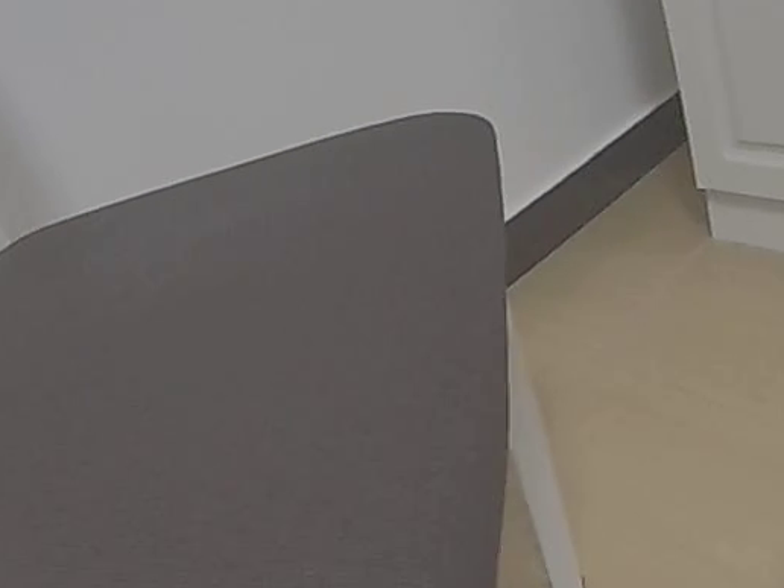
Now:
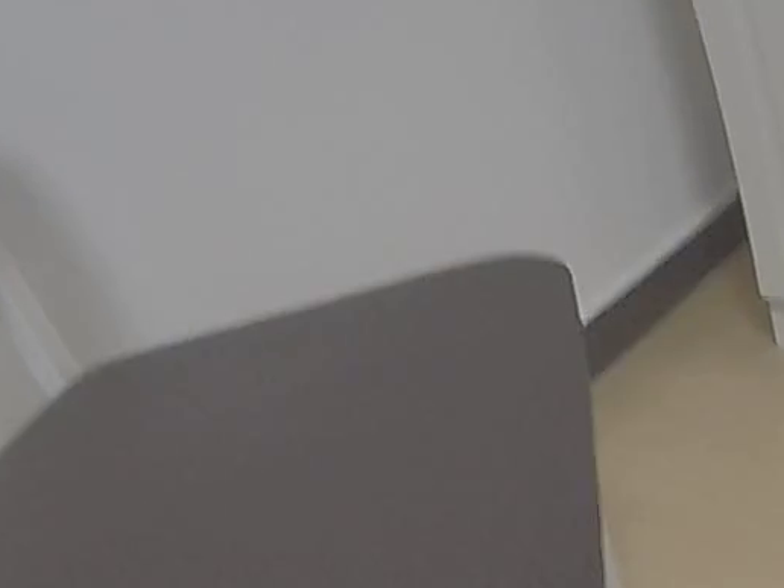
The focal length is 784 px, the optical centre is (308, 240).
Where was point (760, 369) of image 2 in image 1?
[694, 258]
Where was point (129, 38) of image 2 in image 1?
out of view
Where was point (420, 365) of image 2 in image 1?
[340, 211]
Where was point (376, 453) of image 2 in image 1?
[291, 289]
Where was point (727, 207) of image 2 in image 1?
[666, 103]
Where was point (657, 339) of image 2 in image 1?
[595, 231]
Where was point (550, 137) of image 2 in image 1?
[490, 24]
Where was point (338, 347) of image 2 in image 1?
[261, 200]
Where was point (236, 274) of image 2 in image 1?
[170, 153]
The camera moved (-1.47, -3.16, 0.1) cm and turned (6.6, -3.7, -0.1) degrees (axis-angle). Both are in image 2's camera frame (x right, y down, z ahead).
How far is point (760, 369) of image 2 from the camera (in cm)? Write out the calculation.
Match in image 1: (694, 258)
Lens distortion: too large to triangulate
Depth by eye ~ 94.4 cm
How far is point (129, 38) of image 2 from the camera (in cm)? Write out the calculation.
Match in image 1: out of view, so can't triangulate
Depth by eye ~ 74.4 cm
